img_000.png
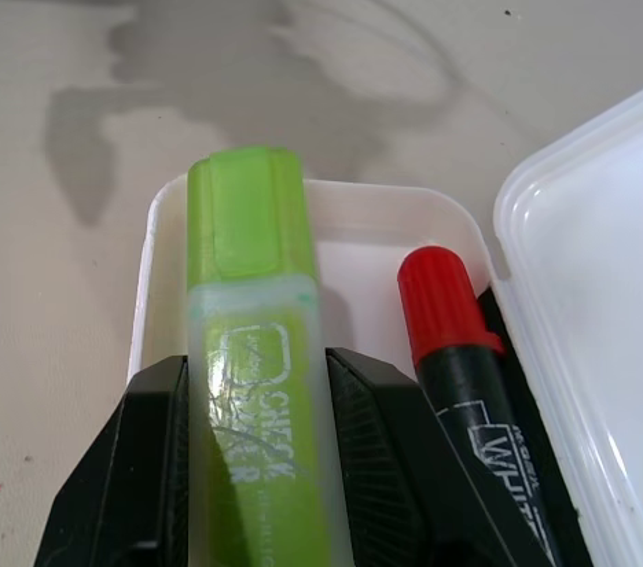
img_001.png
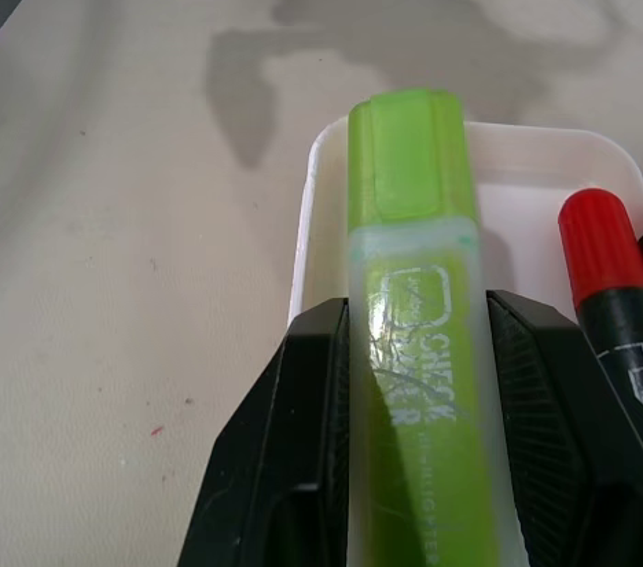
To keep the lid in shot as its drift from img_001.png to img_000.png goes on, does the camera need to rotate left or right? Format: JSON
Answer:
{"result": "left"}
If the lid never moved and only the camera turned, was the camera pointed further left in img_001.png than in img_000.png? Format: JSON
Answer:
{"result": "yes"}
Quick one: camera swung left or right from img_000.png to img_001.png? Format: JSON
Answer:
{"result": "left"}
